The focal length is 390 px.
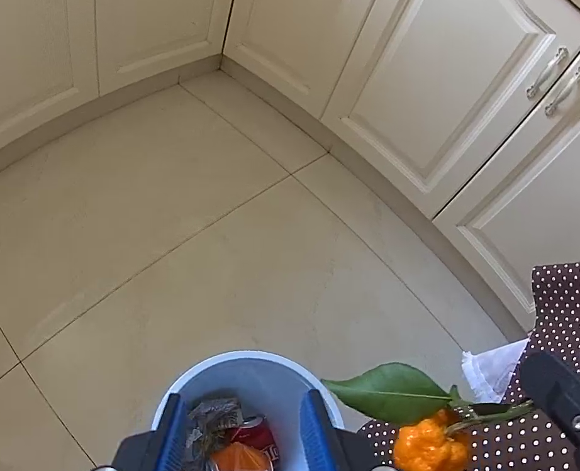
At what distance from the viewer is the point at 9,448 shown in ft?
1.566

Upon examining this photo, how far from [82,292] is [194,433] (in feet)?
1.257

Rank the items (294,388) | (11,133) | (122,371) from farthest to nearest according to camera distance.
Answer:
(11,133)
(122,371)
(294,388)

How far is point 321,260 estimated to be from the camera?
908mm

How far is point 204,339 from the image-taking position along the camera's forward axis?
2.352 ft

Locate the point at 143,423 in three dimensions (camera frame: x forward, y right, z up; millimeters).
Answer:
(592, -257, -330)

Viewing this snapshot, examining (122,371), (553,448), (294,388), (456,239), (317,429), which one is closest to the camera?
(317,429)

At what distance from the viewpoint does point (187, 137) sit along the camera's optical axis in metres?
1.007

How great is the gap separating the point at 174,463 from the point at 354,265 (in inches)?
34.26

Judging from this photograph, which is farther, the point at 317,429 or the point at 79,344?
the point at 79,344

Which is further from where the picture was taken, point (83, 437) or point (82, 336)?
point (82, 336)

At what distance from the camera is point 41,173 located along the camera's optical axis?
813 mm

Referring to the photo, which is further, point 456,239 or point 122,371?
point 456,239

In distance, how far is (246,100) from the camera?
3.835 ft

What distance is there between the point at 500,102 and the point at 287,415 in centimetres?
73.2

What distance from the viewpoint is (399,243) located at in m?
1.019

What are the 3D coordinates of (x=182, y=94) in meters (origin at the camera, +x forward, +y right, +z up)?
(1.109, -0.313, 0.447)

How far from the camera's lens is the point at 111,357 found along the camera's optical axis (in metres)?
0.639

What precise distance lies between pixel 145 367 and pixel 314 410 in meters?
0.642

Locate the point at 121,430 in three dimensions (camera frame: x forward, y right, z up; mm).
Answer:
(571, -295, -338)

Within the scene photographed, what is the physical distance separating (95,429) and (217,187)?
617 mm

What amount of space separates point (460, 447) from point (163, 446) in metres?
0.140

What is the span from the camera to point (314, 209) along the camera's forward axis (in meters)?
0.988
